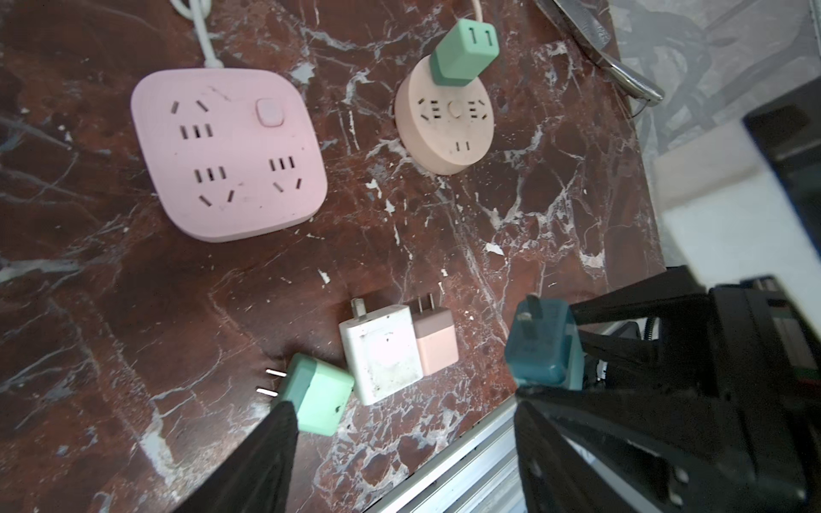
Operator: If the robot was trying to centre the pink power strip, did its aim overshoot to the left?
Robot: no
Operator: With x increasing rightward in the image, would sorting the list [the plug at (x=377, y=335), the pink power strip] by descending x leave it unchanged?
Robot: yes
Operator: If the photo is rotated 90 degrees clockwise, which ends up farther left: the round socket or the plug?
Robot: the plug
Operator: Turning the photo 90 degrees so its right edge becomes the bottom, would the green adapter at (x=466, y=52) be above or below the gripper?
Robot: below
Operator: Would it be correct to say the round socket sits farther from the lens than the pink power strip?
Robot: yes
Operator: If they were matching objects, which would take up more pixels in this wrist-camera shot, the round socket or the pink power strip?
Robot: the pink power strip
